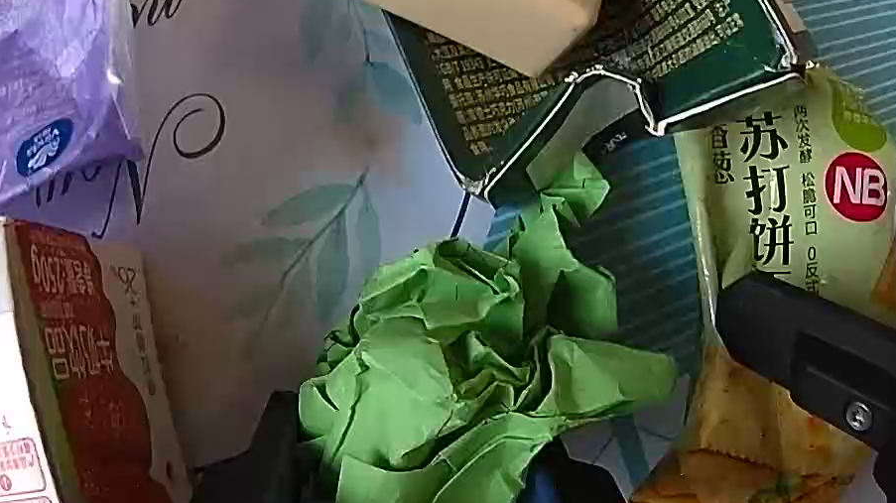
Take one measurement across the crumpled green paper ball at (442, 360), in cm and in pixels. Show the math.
Real size: about 4.5 cm
Edge pixels: (386, 264), (519, 492)
Size in pixels = sqrt((519 - 386)^2 + (492 - 264)^2) = 264 px
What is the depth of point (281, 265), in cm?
13.4
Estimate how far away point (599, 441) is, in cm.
12.7
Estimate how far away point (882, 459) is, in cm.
6.9
